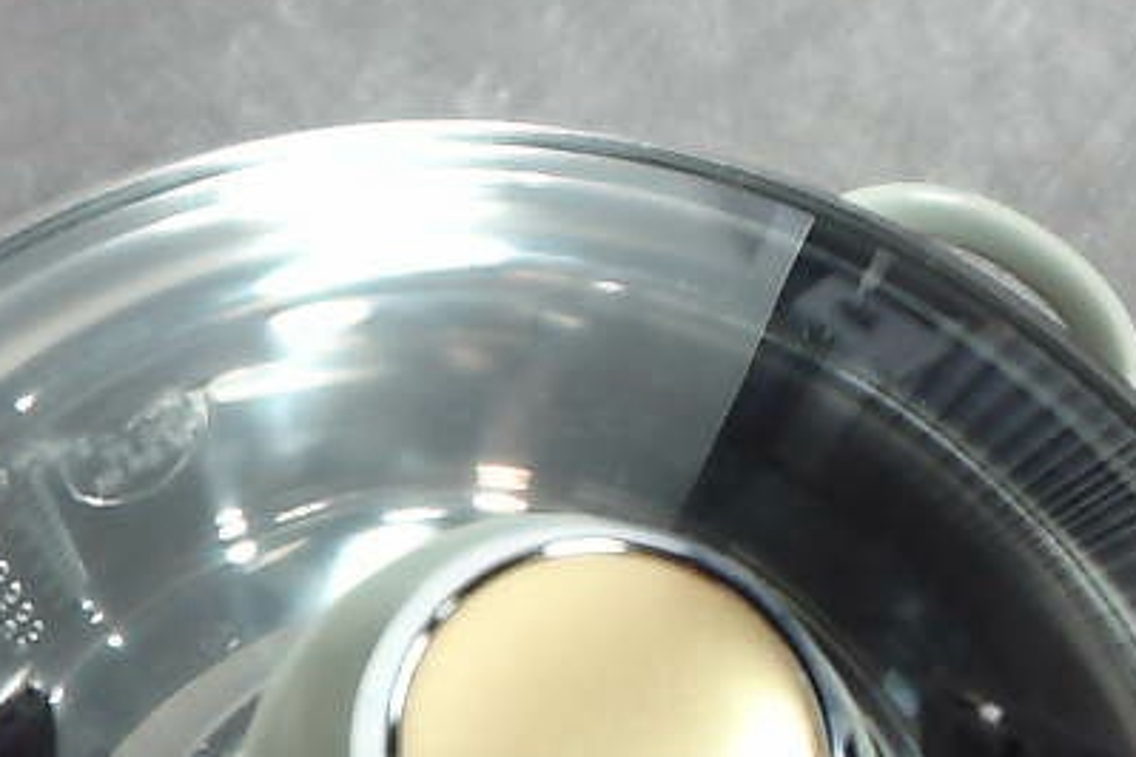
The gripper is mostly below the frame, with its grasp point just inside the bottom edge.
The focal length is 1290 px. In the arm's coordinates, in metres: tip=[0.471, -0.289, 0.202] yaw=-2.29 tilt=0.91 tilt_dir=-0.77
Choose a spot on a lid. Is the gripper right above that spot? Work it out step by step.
Lid: at (86, 476)
Where the gripper would land: (490, 724)
Error right in the image ≈ -0.061 m
Error up in the image ≈ 0.060 m
Image right, in the arm's axes = (cos(yaw), sin(yaw)) = (cos(-2.29), sin(-2.29)) = (-0.659, -0.752)
Image up, in the arm's axes = (-sin(yaw), cos(yaw)) = (0.752, -0.659)
Move = error right × image right + error up × image up = -0.061 × (-0.659, -0.752) + 0.060 × (0.752, -0.659) = (0.085, 0.006) m
Goal = tip + move = (0.471, -0.289) + (0.085, 0.006) = (0.556, -0.283) m
Distance to move = √(0.085² + 0.006²) = 0.085 m
Lined up (within 0.02 m)? 0.085 ≥ 0.02, so no
